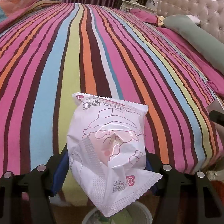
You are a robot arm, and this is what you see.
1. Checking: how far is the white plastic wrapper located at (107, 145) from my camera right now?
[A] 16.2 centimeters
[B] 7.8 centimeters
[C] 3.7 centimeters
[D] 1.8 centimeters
[B]
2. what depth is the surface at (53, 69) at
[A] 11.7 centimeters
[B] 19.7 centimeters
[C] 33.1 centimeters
[B]
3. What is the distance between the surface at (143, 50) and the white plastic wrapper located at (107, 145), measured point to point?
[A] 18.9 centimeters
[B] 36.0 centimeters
[B]
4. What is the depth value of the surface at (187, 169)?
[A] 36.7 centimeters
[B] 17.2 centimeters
[B]
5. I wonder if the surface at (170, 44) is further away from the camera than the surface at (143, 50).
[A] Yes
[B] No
[A]
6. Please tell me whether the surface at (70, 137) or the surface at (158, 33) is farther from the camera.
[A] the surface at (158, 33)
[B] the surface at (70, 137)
[A]
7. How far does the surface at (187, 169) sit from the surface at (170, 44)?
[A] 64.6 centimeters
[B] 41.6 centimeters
[A]
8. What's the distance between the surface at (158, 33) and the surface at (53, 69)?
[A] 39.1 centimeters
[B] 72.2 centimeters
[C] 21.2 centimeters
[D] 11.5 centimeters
[B]
